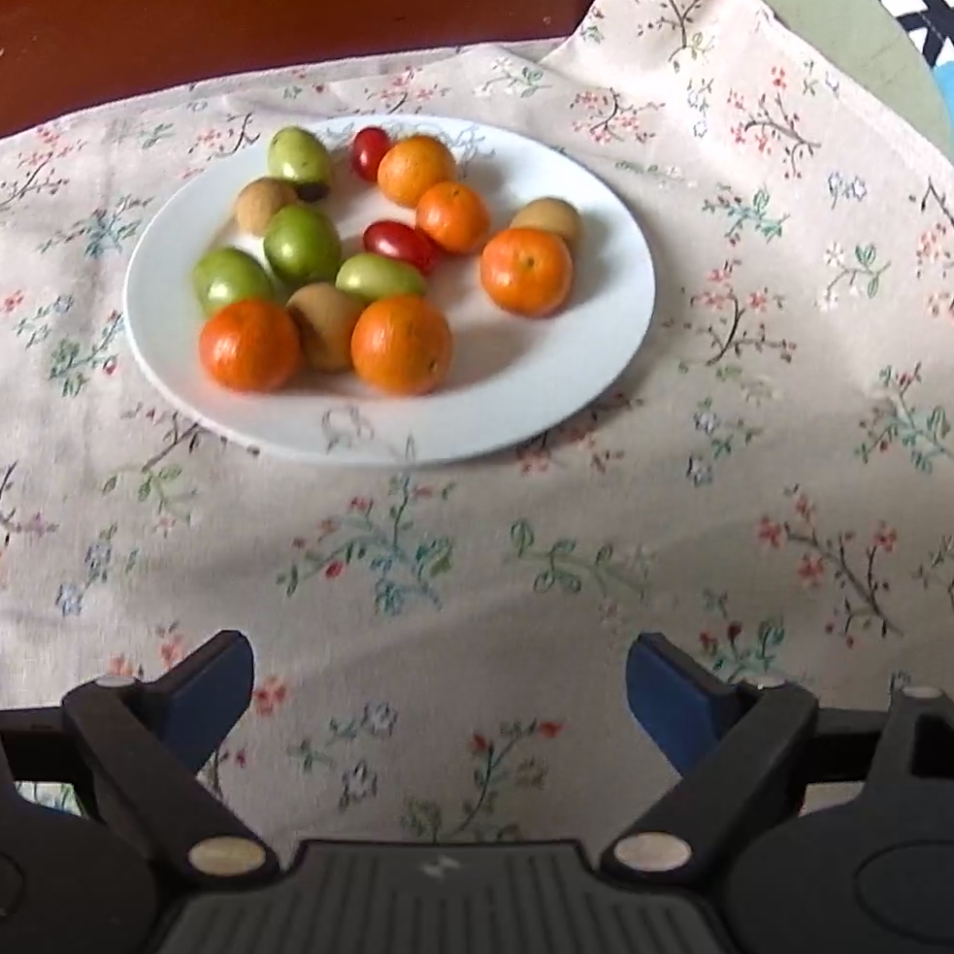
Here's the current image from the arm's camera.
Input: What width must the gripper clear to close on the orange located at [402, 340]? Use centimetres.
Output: 3.1 cm
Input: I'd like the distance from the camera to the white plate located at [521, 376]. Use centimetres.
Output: 23.8 cm
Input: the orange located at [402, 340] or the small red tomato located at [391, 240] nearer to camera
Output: the orange
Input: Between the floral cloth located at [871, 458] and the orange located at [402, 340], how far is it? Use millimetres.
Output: 172 mm
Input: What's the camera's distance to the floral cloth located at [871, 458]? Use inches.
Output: 9.0 in
